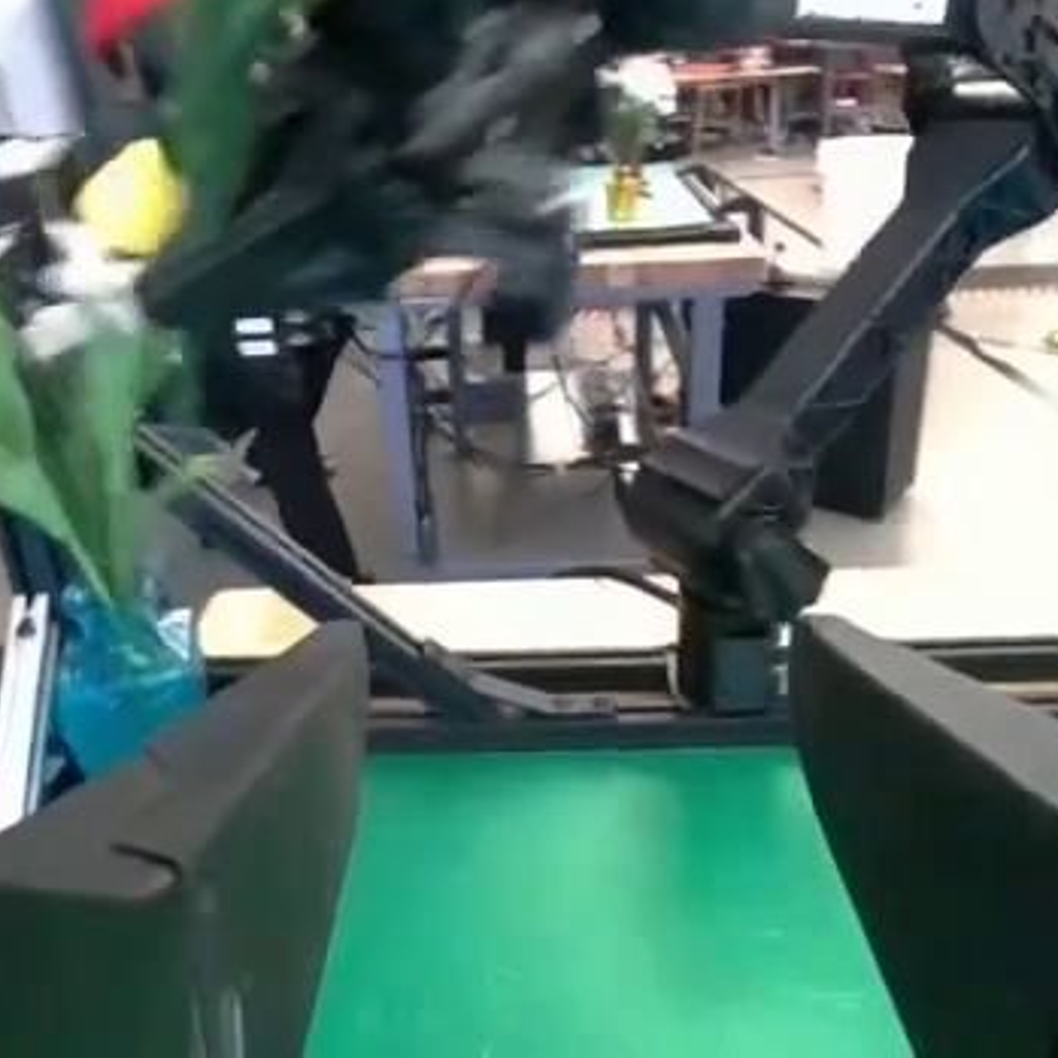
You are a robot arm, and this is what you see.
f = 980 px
What gripper opening do I need for the yellow tulip at [131, 192]?
1in
What is the distance between the camera and the yellow tulip at [131, 192]?
11in
